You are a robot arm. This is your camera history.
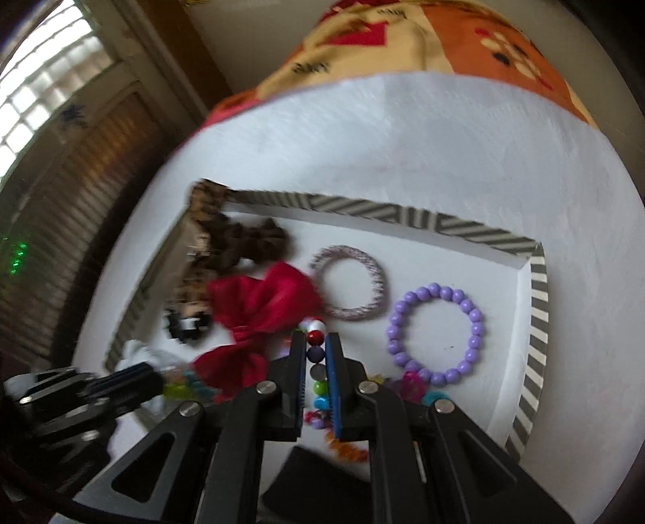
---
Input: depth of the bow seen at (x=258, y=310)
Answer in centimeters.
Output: approx. 17.0 cm
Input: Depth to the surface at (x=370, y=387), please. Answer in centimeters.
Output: approx. 7.8 cm
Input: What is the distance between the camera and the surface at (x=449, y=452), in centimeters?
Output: approx. 4.5 cm
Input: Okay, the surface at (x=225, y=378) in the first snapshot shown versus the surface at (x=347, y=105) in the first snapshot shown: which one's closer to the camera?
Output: the surface at (x=225, y=378) in the first snapshot shown
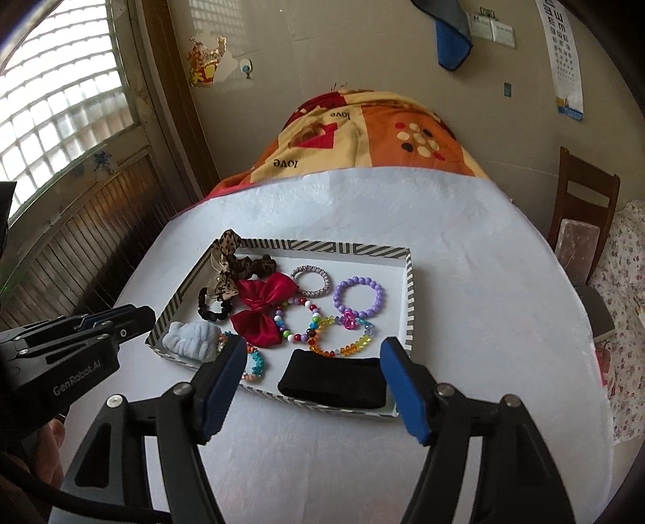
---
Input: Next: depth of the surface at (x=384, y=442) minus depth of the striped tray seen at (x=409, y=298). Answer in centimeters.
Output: approx. -8.6 cm
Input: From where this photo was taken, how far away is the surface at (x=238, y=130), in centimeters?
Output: approx. 70.5 cm
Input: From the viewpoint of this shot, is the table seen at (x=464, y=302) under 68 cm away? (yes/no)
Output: yes
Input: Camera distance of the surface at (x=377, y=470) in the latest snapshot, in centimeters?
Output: approx. 17.6 cm
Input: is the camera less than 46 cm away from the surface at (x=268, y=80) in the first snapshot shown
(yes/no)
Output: yes
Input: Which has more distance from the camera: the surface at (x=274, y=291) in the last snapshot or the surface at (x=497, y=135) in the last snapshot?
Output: the surface at (x=497, y=135) in the last snapshot
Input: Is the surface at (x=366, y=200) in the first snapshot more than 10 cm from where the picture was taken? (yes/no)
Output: yes
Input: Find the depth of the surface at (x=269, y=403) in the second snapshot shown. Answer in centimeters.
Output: approx. 24.4 cm
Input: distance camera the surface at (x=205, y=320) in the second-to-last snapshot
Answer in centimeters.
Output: approx. 19.7 cm
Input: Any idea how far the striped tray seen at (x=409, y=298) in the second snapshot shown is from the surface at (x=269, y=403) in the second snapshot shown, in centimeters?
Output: approx. 20.4 cm
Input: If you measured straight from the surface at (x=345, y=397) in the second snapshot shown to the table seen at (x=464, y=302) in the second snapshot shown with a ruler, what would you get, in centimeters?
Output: approx. 20.8 cm
